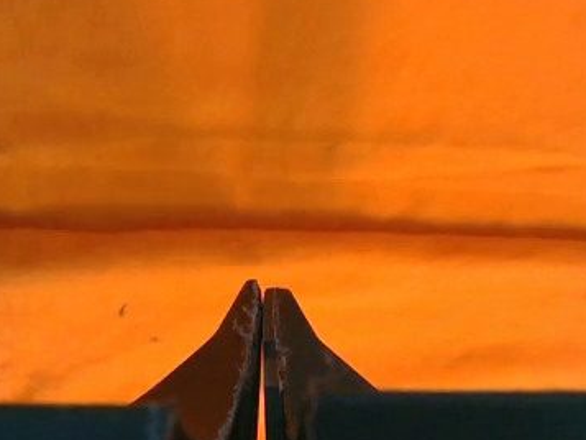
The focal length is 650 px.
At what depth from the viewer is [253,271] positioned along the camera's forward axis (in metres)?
0.17

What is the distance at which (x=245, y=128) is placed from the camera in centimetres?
15.3

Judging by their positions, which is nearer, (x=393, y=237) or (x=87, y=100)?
(x=87, y=100)

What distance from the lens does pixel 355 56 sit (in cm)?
14.6

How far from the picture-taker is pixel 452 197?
171 mm

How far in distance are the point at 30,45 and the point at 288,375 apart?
0.09 metres

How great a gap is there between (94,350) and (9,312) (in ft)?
0.09

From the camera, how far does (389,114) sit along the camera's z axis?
6.10 inches

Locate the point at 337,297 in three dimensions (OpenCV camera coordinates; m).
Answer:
(0.012, 0.022, 0.180)

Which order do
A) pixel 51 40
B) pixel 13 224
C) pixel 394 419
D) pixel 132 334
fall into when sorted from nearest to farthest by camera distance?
1. pixel 394 419
2. pixel 51 40
3. pixel 13 224
4. pixel 132 334

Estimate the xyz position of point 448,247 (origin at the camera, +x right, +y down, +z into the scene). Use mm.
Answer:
(43, 7, 178)

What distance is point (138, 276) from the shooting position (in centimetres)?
16.7

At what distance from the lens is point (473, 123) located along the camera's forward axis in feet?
0.52

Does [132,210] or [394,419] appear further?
[132,210]

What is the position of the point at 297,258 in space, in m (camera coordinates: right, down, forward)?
(0.001, 0.010, 0.171)

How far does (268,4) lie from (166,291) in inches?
3.12

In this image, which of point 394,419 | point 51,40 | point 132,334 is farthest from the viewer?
point 132,334

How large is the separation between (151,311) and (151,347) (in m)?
0.01

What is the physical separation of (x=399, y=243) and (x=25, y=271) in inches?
3.85

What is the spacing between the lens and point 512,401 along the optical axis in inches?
1.37

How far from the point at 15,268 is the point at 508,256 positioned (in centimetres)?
13.1

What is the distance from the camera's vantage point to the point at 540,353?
205 millimetres

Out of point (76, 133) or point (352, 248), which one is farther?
point (352, 248)
